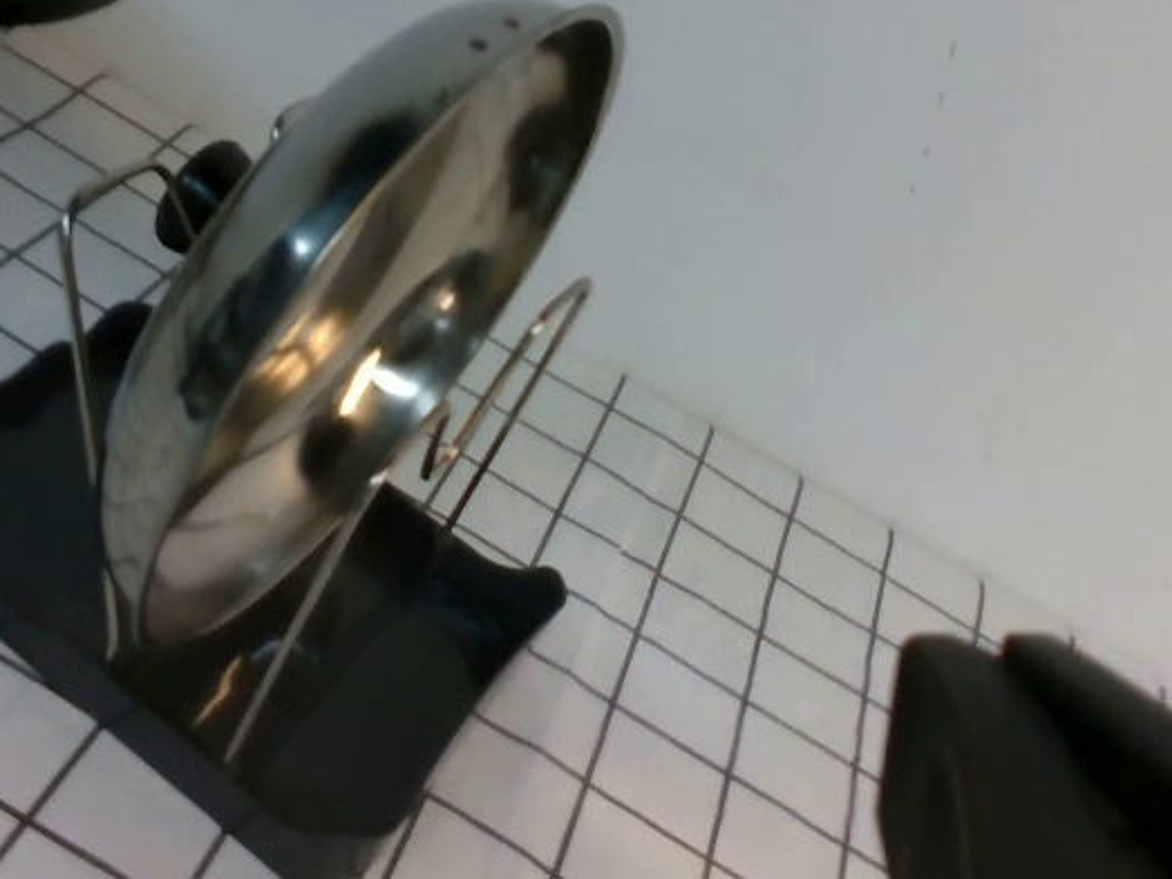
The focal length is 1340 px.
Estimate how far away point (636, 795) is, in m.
0.479
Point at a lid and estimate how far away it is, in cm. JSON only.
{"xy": [370, 307], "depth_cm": 42.6}
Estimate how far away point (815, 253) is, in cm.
60.6
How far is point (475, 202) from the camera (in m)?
0.420
